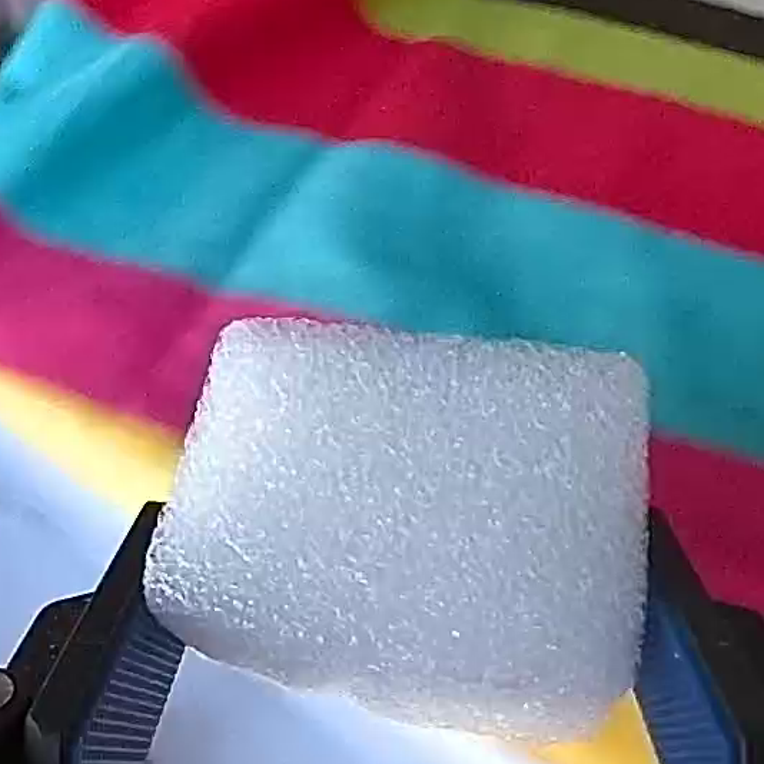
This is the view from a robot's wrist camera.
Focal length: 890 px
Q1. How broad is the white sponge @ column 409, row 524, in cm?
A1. 5.9

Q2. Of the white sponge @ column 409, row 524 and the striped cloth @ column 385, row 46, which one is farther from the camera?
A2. striped cloth

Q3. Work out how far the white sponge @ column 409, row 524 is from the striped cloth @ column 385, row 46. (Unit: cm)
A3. 20.6

